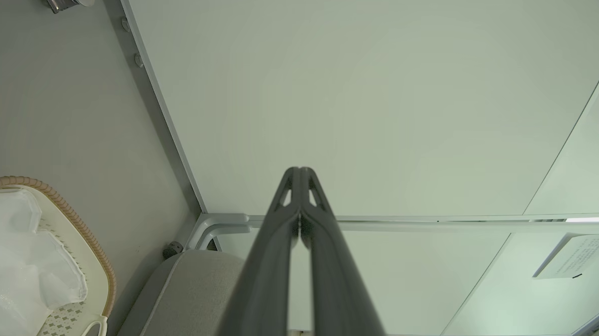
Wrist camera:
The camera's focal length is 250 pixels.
1. Need to know the nearer one: the spot at (106, 224) or the spot at (440, 208).
the spot at (106, 224)
2. i need the depth for the spot at (555, 112)
Answer in millimetres.
About 628 mm.
3. Quick one: the spot at (200, 2) or the spot at (449, 299), which is farther out from the camera?
The more distant is the spot at (449, 299).
4. Could you work out the distance between the spot at (505, 198) and the spot at (440, 208), in millimetres?
I get 198 mm.
5. If you stretched a string from the spot at (555, 112) straight to the spot at (200, 2), how long would it be, in millimetres?
It's about 939 mm.
